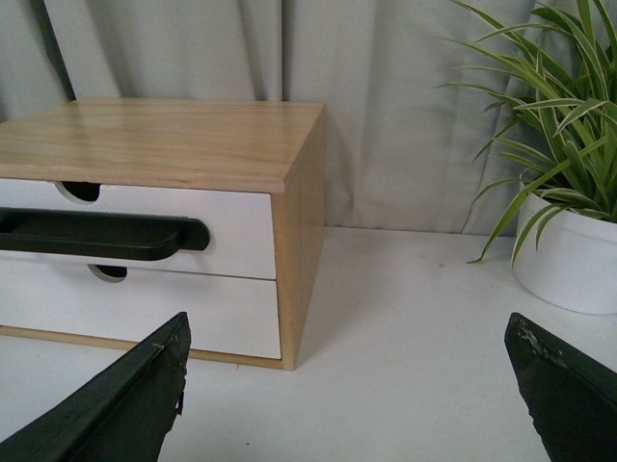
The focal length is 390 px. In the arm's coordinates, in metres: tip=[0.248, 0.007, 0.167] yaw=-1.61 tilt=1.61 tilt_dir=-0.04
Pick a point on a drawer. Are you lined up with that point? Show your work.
Drawer: pixel (236, 225)
Going straight down, the gripper lands: below the picture
Error right in the picture: about -0.066 m
Error up in the picture: about 0.195 m
Picture right, in the arm's axes = (cos(yaw), sin(yaw)) = (cos(-1.61), sin(-1.61)) = (-0.039, -0.999)
Picture up, in the arm's axes = (-sin(yaw), cos(yaw)) = (0.999, -0.039)
Move = error right * picture right + error up * picture up = -0.066 * (-0.039, -0.999) + 0.195 * (0.999, -0.039) = (0.197, 0.058) m
New position = tip + move = (0.248, 0.007) + (0.197, 0.058) = (0.445, 0.065) m
Distance to move = sqrt(0.197^2 + 0.058^2) = 0.205 m
Lined up (within 0.02 m)? 0.205 >= 0.02, so no
